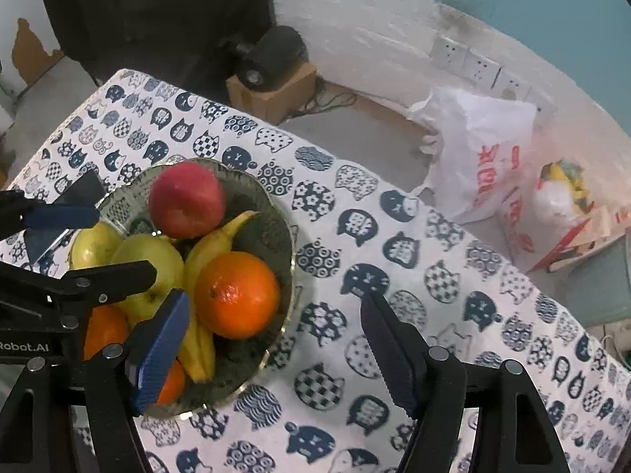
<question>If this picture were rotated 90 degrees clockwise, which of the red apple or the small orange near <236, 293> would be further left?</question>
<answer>The small orange.</answer>
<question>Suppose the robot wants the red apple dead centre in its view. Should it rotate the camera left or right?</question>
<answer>Left.</answer>
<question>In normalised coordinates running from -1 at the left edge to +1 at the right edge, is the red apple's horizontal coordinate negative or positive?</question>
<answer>Negative.</answer>
